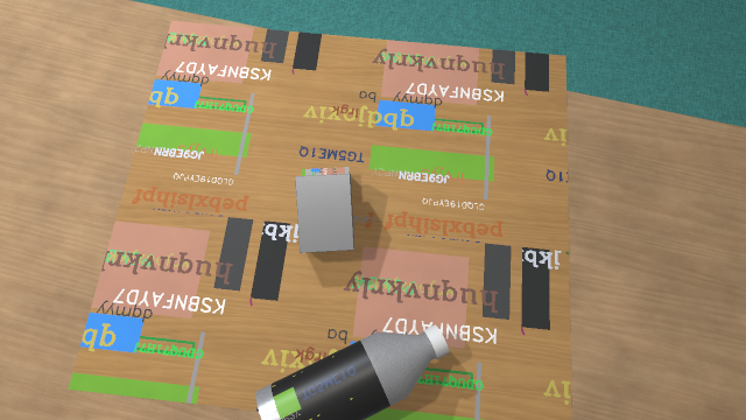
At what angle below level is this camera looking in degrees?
around 70°

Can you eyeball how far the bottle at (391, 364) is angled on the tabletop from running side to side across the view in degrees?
around 26°

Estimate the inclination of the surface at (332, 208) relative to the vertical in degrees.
around 67°

